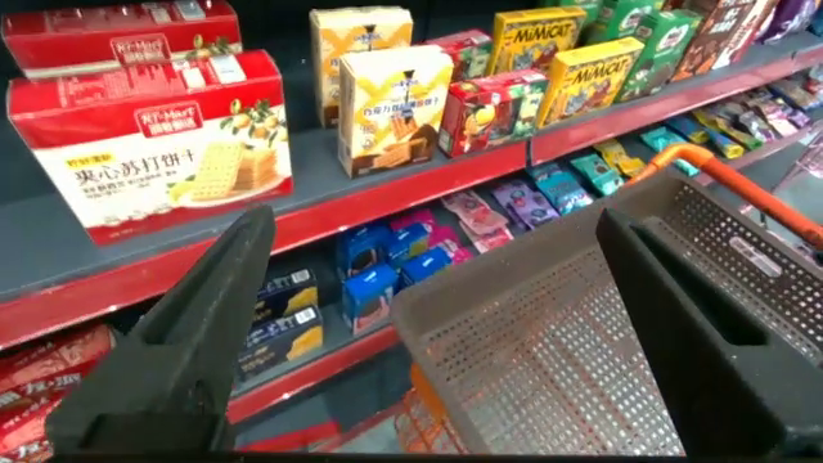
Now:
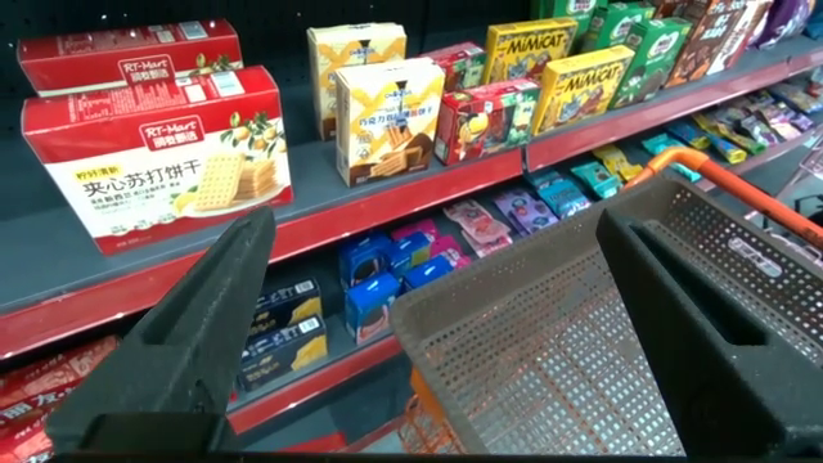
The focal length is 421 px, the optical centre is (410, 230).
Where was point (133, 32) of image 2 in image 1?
[125, 10]
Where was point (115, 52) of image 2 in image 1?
[106, 30]
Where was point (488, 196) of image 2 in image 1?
[487, 187]
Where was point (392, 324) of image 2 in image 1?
[392, 319]
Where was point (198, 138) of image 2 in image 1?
[197, 125]
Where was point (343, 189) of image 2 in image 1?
[345, 180]
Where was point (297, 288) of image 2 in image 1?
[294, 278]
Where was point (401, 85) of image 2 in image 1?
[409, 74]
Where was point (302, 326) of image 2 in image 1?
[299, 316]
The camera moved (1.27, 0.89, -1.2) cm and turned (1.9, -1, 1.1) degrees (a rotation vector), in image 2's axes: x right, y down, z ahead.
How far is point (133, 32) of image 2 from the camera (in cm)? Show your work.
Match in image 1: (125, 10)
Lens distortion: small
Without the rotation = (125, 10) rotated by (-1.9, 1, -1.1) degrees = (136, 35)
Shift in x = 136 - 133 = 3 px, too small to triangulate
Estimated depth: about 46.1 cm
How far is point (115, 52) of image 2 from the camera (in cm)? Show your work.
Match in image 1: (106, 30)
Lens distortion: small
Without the rotation = (106, 30) rotated by (-1.9, 1, -1.1) degrees = (118, 55)
Shift in x = 118 - 115 = 3 px, too small to triangulate
Estimated depth: about 43.0 cm
